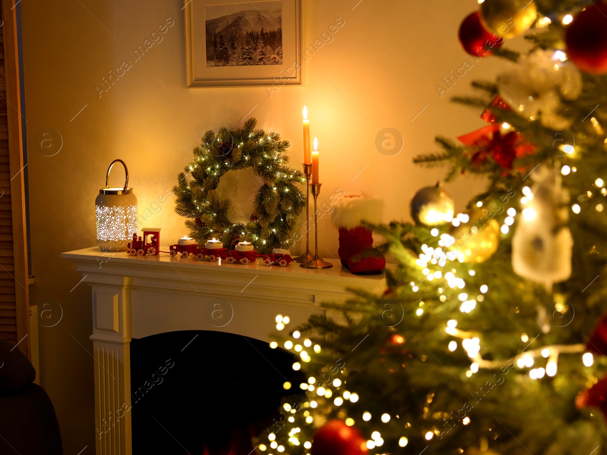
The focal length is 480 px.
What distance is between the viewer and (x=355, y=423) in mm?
787

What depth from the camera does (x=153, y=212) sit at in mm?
2311

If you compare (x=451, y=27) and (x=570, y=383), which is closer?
(x=570, y=383)

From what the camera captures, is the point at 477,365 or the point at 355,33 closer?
the point at 477,365

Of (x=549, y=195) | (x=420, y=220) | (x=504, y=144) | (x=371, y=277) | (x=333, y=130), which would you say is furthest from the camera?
(x=333, y=130)

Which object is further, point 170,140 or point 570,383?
point 170,140

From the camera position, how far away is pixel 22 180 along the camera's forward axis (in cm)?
211

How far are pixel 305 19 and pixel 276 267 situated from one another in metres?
1.02

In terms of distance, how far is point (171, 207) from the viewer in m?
2.28

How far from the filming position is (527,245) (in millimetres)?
549

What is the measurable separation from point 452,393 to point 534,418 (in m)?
0.15

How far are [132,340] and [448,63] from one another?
5.69 ft

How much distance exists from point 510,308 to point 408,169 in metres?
1.28

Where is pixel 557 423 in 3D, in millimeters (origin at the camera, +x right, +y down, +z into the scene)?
(284, 219, 540)

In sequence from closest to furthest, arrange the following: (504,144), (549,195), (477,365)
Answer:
(549,195) → (477,365) → (504,144)

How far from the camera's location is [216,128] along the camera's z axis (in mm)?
2182

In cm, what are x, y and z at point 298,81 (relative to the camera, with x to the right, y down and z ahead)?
(-2, -61, 201)

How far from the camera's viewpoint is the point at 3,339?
1.91m

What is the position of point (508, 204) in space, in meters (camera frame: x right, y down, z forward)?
(0.31, -0.03, 0.72)

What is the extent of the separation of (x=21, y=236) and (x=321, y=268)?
4.49ft

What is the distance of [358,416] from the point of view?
79cm

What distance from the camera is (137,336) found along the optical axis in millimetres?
2097

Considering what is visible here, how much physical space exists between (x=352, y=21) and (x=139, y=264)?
51.4 inches
